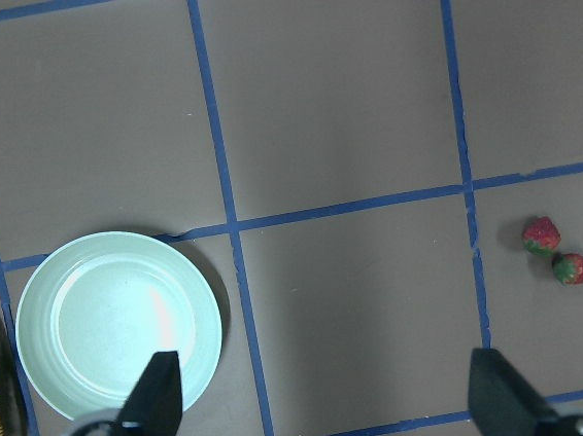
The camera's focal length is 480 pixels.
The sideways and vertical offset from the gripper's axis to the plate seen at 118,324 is 183 mm to the left and 100 mm down.
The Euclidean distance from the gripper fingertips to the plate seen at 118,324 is 355 mm.
